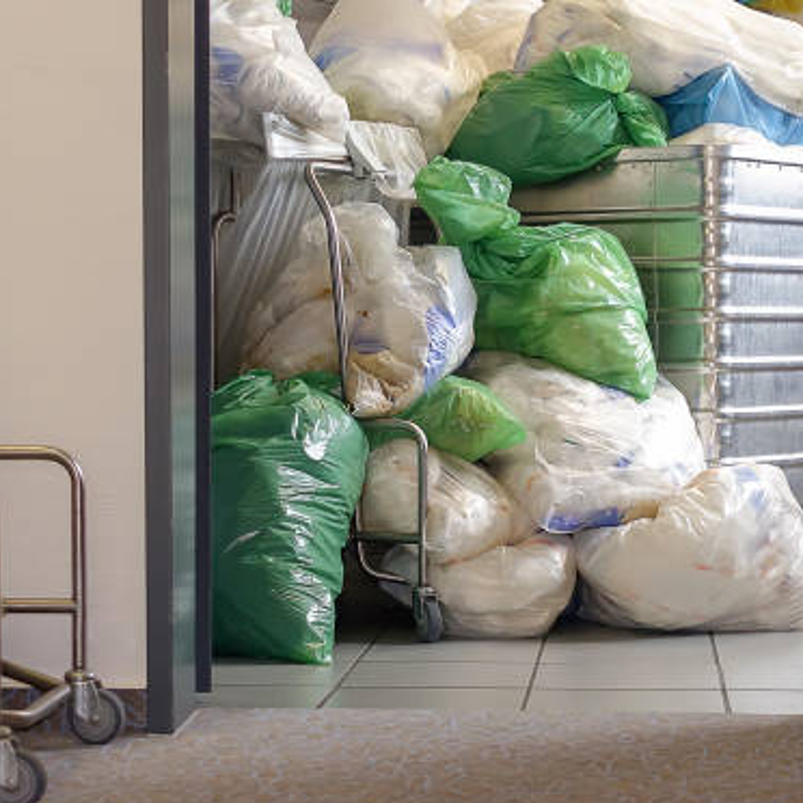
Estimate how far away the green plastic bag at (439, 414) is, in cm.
310.9
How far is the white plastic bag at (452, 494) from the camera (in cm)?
303.9
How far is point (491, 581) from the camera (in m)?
3.014
